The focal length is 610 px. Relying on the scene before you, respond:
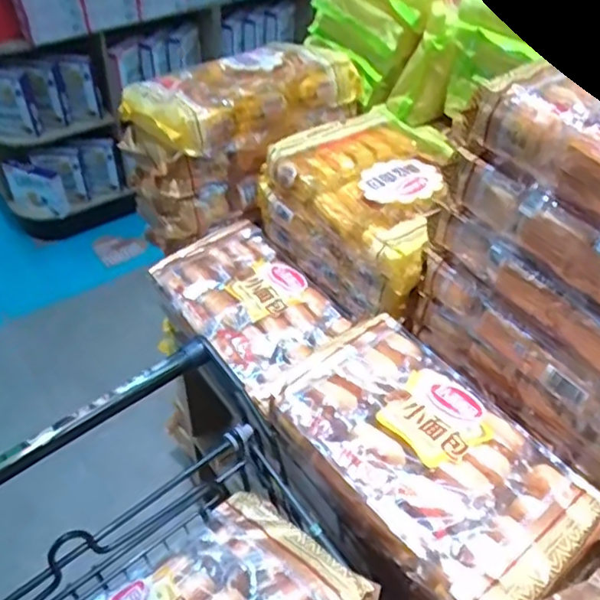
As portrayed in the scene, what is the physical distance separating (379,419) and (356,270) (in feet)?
0.705

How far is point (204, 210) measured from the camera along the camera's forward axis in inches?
36.75

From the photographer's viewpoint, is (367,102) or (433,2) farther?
(367,102)

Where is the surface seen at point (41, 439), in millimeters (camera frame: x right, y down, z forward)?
(-266, 144, 631)

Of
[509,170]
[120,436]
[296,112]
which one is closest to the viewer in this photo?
[509,170]

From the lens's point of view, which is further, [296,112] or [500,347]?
[296,112]

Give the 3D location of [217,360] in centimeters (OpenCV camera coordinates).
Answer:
(-9.6, 7.1, 71.4)

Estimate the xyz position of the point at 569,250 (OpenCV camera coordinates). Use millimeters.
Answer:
(237, -43, 538)

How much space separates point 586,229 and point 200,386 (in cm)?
78.9

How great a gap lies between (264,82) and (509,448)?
594 millimetres

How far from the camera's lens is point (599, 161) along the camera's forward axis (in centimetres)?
48.8

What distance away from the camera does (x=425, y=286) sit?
0.729 meters

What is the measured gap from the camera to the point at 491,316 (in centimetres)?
66.0

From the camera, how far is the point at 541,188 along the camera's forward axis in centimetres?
55.0

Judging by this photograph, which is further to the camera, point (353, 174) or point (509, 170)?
point (353, 174)

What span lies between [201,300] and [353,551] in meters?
0.427

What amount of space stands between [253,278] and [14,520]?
0.976 meters

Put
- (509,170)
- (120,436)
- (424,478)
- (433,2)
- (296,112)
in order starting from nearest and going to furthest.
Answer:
(509,170), (424,478), (433,2), (296,112), (120,436)

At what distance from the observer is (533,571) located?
0.570m

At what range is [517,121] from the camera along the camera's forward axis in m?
0.530

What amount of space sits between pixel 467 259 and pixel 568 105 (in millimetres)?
196

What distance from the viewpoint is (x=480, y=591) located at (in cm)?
55.7

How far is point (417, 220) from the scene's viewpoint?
744 millimetres
